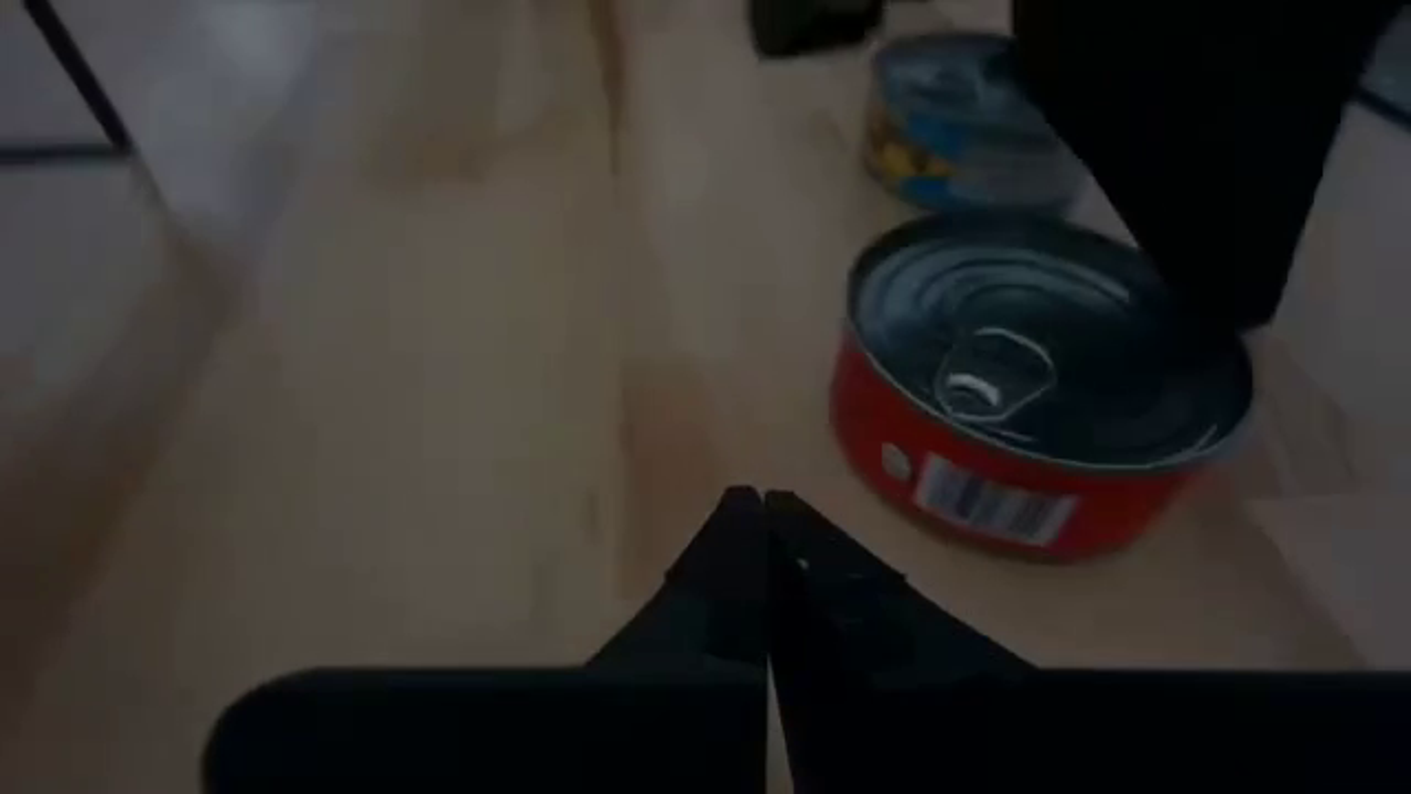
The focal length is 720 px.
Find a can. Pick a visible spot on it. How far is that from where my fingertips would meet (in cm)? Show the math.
Where the fingertips would meet: at (776, 529), depth ~ 11.0 cm
Can: at (1041, 400), depth ~ 13.7 cm
Ahead = object depth - fingertip depth = 13.7 - 11.0 = 2.7 cm
Right of the fingertips ~ 5.4 cm
Down from the fingertips ~ -2.0 cm
Straight-line distance = sqrt(ahead**2 + right**2 + down**2) = sqrt(2.7**2 + 5.4**2 + (-2.0)**2) = 6.4 cm
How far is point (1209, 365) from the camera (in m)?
0.143
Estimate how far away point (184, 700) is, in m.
0.128
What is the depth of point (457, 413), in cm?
17.8
